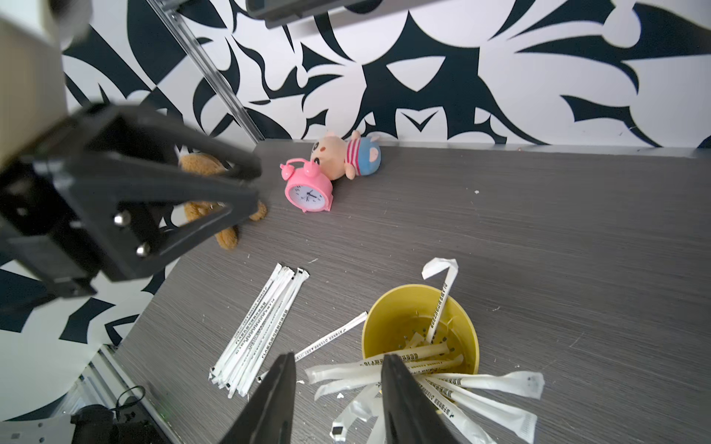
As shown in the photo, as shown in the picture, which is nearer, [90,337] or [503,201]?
[503,201]

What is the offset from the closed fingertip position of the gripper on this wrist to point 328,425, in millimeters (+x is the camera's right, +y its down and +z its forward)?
(-21, 238, 286)

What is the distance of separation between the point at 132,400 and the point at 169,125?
652mm

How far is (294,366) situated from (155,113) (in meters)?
0.158

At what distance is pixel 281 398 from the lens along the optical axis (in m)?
0.074

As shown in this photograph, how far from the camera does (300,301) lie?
0.506 metres

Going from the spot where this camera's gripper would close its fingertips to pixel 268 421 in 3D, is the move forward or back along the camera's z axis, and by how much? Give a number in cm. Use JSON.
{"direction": "back", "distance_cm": 3.1}

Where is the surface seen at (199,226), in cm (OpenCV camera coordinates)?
(-8.2, 0.1, 14.4)

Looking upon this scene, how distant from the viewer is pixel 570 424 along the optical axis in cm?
29.3

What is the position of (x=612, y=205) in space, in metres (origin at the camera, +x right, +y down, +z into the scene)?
(0.426, -0.026, 0.391)

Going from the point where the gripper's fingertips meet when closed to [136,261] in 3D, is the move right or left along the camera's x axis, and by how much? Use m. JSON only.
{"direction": "left", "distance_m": 0.112}

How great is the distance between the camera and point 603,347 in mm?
315

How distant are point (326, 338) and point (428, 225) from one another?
276 mm

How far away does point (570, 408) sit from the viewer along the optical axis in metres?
0.300

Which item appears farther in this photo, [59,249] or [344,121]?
[344,121]

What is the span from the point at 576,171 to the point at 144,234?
23.94 inches

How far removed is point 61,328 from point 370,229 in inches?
29.62

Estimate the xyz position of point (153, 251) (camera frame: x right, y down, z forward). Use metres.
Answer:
(-0.106, 0.015, 0.141)

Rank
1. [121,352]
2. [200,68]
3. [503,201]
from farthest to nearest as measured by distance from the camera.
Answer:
1. [200,68]
2. [121,352]
3. [503,201]

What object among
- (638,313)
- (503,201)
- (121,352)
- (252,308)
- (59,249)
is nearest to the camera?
(59,249)

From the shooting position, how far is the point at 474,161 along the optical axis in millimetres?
523

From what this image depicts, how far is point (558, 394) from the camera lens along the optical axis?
0.309 metres

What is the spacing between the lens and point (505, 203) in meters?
0.456

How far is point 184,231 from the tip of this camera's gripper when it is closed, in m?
0.115

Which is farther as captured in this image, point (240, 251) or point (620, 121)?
point (240, 251)

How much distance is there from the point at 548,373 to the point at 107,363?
0.914 m

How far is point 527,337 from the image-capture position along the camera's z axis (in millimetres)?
347
